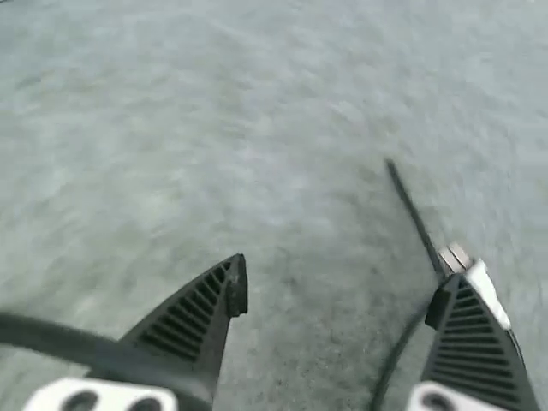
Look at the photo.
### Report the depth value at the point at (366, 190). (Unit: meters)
~0.254 metres.

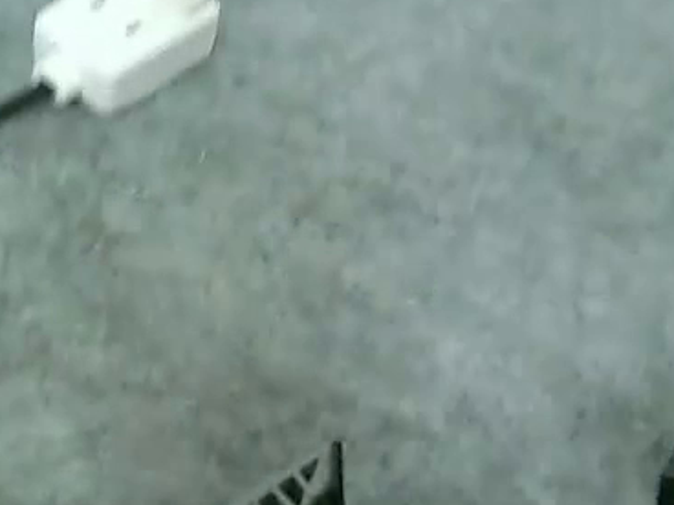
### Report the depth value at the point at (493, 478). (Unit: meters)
~0.210 metres.

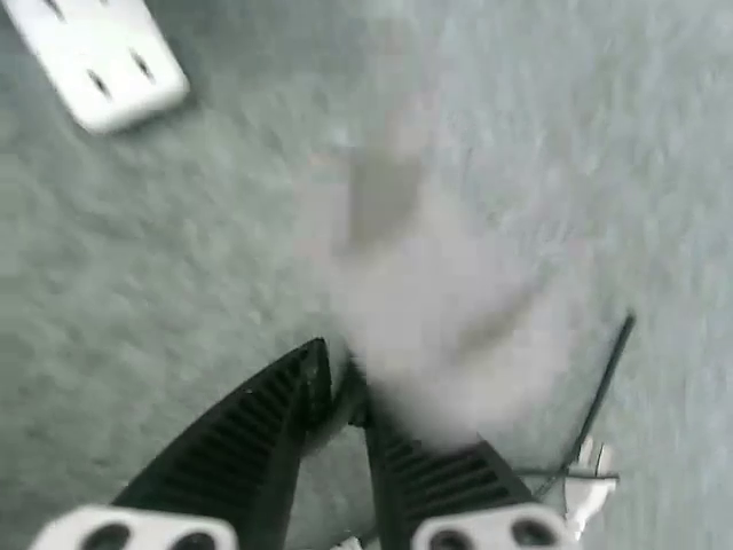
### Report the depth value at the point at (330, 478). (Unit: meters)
~0.205 metres.

